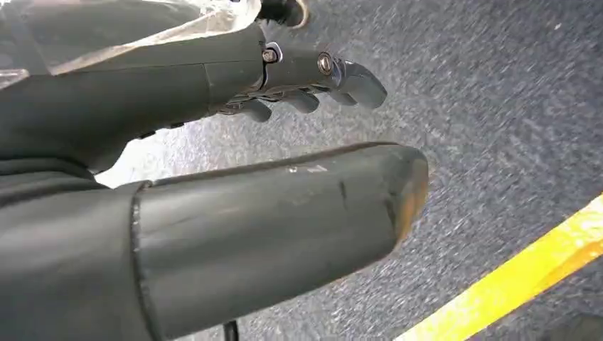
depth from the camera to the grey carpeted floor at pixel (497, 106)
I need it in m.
Roughly 0.573 m

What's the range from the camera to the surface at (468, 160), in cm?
Roughly 58.4 cm

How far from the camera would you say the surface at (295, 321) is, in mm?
Roughly 747 mm

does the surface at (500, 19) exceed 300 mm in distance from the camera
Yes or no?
Yes

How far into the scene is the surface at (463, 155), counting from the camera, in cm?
Roughly 59.2 cm

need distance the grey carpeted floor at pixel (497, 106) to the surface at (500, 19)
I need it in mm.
Roughly 188 mm

